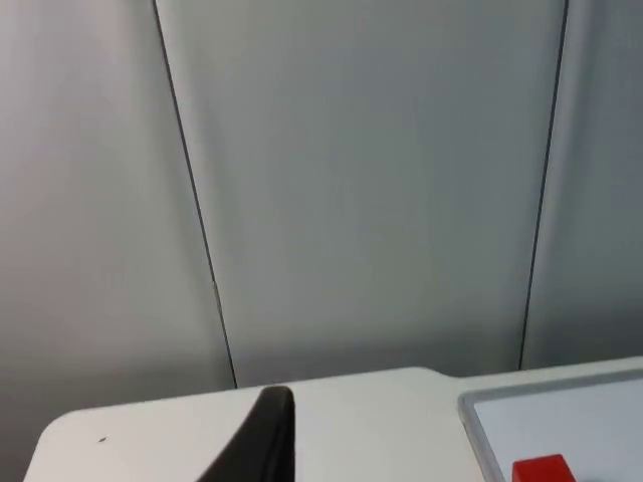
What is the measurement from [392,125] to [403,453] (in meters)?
0.356

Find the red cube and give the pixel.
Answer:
(545, 470)

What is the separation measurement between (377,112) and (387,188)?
90mm

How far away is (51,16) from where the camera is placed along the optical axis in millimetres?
565

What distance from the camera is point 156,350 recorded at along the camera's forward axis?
794mm

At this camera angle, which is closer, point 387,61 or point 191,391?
point 387,61

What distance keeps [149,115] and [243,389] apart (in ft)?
1.157

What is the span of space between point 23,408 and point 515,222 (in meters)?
0.681

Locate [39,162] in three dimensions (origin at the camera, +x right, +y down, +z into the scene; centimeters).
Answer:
(-29.4, -9.3, 64.2)

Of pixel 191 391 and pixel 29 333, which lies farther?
pixel 191 391

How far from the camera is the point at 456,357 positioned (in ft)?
2.748

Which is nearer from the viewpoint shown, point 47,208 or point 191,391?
point 47,208

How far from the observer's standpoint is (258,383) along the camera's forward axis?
83.8cm

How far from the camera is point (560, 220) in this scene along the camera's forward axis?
0.726m

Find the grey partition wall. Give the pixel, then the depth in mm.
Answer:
[362, 181], 682 mm

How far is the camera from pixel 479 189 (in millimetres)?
698

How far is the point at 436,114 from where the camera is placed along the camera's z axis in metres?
0.645

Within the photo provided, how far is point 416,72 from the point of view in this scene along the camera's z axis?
619 millimetres

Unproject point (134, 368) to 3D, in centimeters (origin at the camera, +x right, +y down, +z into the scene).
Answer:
(-24.8, 15.1, 80.7)
